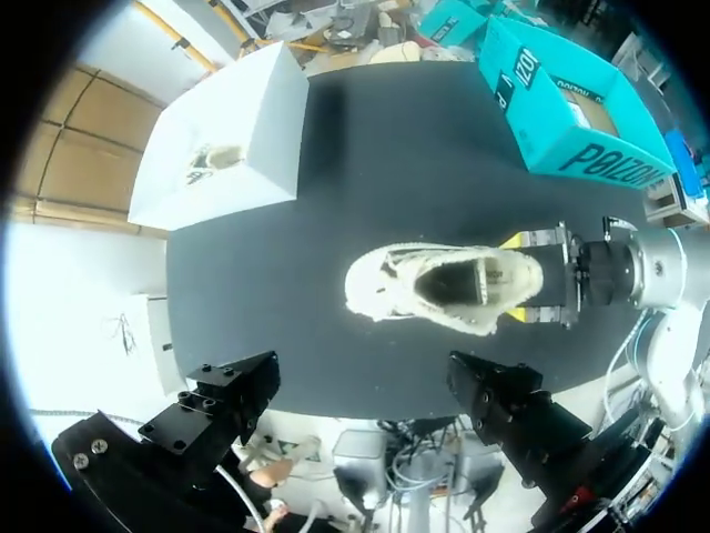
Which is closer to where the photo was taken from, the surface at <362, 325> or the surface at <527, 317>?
the surface at <527, 317>

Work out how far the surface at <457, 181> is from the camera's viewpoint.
12.4 inches

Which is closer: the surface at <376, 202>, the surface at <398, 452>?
the surface at <376, 202>

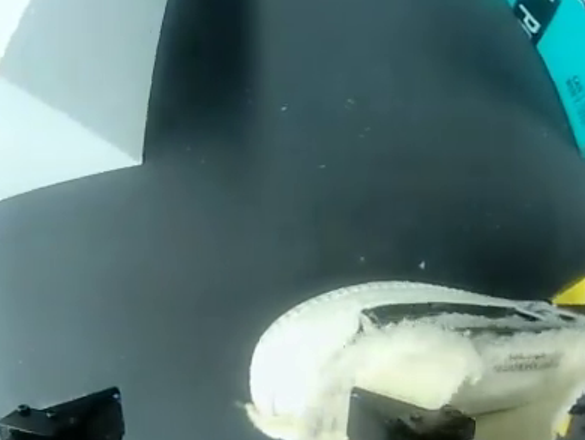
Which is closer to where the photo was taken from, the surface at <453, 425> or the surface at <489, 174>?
the surface at <453, 425>

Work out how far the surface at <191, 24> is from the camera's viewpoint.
9.4 inches

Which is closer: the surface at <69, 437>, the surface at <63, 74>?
the surface at <69, 437>

